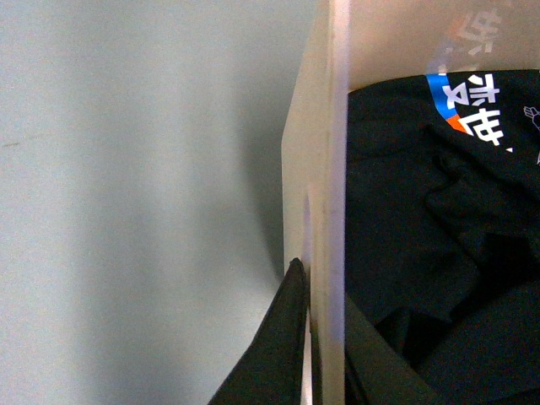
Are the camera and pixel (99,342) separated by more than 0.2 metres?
yes
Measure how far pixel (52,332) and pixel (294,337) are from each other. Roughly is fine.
Looks like 0.32 metres.
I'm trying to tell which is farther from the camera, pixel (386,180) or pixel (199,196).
Pixel (199,196) is the more distant one.
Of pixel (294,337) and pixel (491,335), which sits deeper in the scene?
Probably pixel (491,335).
